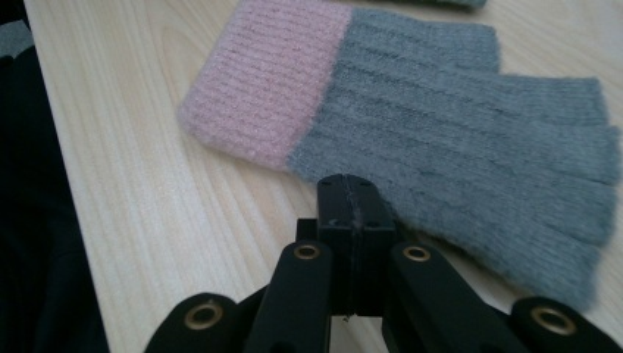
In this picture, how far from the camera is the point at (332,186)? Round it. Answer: Approximately 9 centimeters.
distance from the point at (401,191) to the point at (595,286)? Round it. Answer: Best guess: 7 centimeters.
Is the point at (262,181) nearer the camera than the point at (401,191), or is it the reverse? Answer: That would be the point at (401,191).
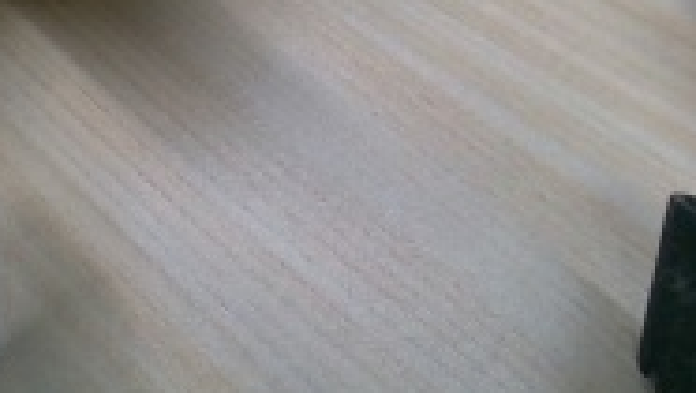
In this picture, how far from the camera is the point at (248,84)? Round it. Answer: Approximately 12 centimeters.
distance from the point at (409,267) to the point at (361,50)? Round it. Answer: Best guess: 4 centimeters.
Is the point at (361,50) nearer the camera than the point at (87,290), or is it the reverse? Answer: That would be the point at (87,290).
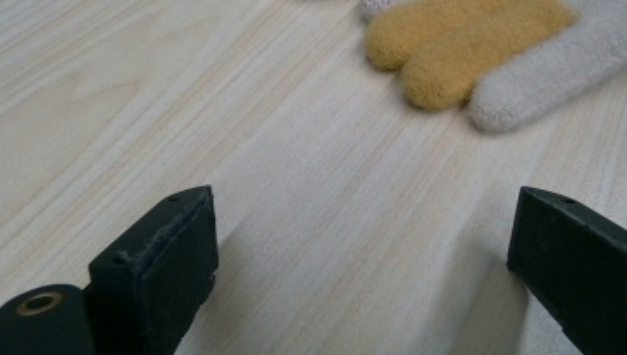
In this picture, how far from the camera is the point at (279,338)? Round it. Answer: Approximately 9 centimeters.
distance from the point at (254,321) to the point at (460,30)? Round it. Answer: Best guess: 11 centimeters.
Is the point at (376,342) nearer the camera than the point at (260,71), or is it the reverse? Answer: That would be the point at (376,342).
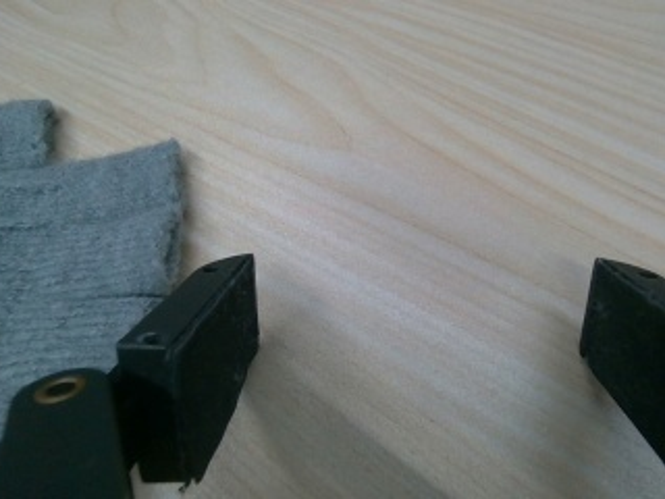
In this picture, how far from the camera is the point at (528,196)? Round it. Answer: Approximately 12 centimeters.
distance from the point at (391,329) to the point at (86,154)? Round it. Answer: Best guess: 10 centimeters.
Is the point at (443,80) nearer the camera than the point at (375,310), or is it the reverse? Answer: That would be the point at (375,310).
